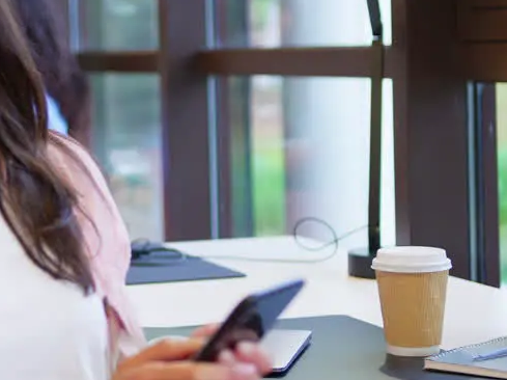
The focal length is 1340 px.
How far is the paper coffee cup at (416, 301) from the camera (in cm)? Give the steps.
Opposite edges: (411, 246), (411, 357)
Actual size: about 14.3 cm
Size in pixels = 357 - 246 = 111 px
Distance = focal length * actual size / size in pixels = 1340 * 14.3 / 111 = 172.6 cm
